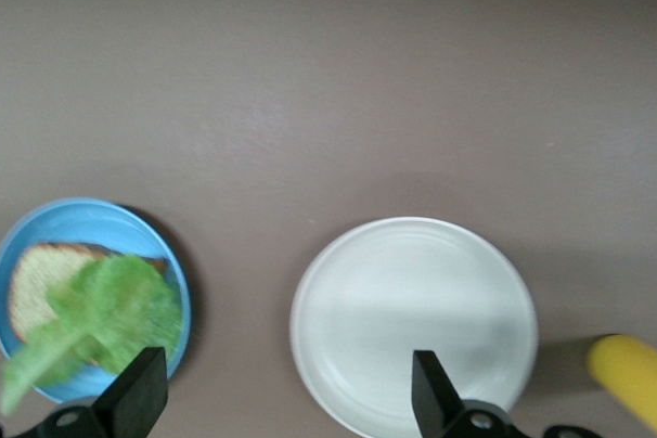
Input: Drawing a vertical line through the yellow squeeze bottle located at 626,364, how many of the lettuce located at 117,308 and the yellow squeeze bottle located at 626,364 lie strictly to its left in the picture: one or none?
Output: one
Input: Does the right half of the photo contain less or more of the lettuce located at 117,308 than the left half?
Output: less
